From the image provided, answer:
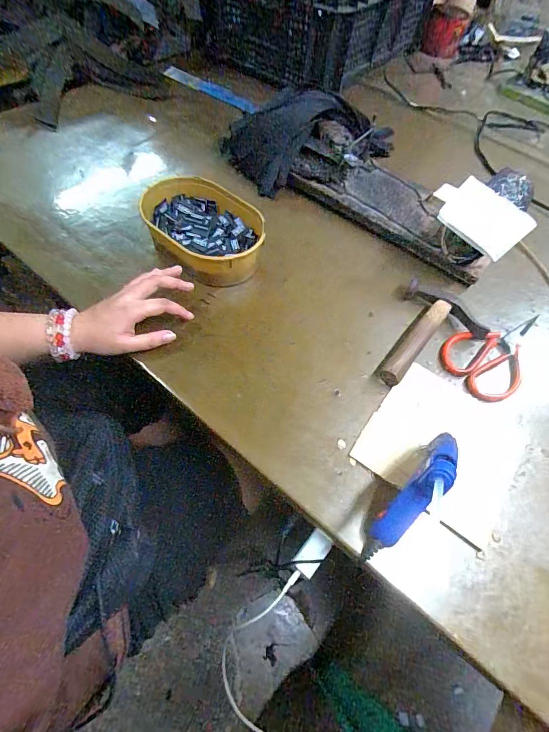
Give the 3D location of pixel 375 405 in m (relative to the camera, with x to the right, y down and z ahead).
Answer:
(0.123, 0.048, 0.444)

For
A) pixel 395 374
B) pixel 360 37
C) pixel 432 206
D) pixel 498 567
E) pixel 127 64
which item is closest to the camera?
pixel 498 567

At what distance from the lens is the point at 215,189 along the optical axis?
548mm

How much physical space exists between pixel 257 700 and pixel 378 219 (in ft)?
3.305

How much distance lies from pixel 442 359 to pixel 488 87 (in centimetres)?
88.5

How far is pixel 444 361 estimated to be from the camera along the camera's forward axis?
48.1cm

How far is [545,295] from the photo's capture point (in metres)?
0.550

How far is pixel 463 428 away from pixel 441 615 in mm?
196

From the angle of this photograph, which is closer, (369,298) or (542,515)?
(542,515)

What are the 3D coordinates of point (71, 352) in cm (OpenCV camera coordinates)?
(-23.6, -1.5, 42.5)

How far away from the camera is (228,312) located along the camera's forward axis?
0.502 metres

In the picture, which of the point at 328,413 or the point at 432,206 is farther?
the point at 432,206

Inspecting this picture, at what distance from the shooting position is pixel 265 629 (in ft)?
2.893

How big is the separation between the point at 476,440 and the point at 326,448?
178 millimetres

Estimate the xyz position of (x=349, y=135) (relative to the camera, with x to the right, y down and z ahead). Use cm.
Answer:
(12.3, -37.6, 59.5)

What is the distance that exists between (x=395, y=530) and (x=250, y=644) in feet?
2.418

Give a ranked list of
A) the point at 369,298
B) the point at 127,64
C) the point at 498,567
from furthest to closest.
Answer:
the point at 127,64, the point at 369,298, the point at 498,567

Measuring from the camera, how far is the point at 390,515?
0.349 m

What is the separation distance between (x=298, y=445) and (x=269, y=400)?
64 millimetres

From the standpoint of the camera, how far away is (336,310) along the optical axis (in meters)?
0.518

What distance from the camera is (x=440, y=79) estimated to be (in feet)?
2.976

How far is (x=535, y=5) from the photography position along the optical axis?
3.524 feet

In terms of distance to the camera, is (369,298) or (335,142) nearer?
(369,298)
